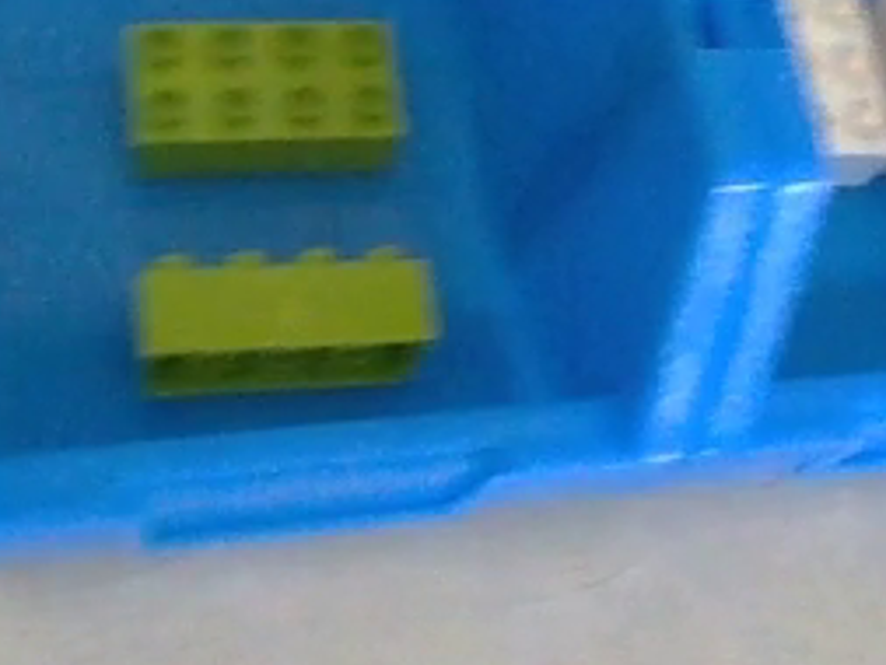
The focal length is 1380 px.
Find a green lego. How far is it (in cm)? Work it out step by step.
Location: (218, 96)
Endpoints: (129, 101), (402, 93)
Size in pixels = √((402 − 129)² + (101 − 93)²) = 273 px
Physical size ≈ 6.5 cm
Distance from the camera = focal length × physical size / size in pixels = 1380 × 6.5 / 273 = 32.9 cm
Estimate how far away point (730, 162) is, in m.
0.235
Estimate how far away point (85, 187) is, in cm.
33.3
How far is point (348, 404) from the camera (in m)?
0.328
